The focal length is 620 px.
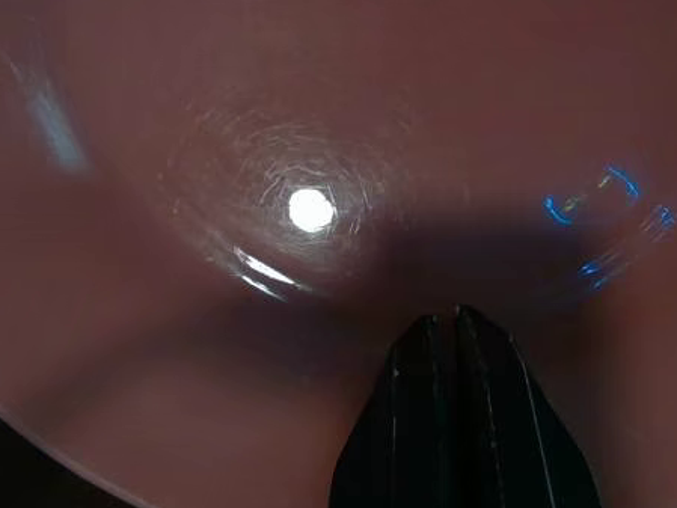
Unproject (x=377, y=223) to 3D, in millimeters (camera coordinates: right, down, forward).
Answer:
(7, -5, 110)

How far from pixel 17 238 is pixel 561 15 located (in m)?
0.10

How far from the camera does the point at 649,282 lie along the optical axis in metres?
0.11

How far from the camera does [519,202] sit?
10.9cm

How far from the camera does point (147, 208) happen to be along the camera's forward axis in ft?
0.36

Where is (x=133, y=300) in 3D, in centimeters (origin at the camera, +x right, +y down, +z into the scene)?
(-3.4, 0.8, 10.7)

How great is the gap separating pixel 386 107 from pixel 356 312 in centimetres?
3.7

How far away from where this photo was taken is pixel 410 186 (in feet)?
0.35

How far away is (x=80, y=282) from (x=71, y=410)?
0.02m

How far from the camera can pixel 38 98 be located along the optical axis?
107mm

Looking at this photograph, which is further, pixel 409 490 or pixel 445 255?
pixel 445 255

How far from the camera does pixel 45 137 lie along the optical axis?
4.22 inches

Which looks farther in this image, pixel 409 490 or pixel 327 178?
pixel 327 178

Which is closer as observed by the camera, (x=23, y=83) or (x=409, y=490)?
(x=409, y=490)

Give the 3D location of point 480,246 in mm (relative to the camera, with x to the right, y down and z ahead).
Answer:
(26, -1, 111)

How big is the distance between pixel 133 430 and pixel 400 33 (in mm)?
78

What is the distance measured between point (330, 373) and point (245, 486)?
0.077 ft

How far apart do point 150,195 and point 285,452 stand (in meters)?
0.05

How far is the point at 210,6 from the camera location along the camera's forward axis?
10.6cm

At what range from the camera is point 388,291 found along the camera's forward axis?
0.11 m

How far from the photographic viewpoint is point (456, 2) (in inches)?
4.11
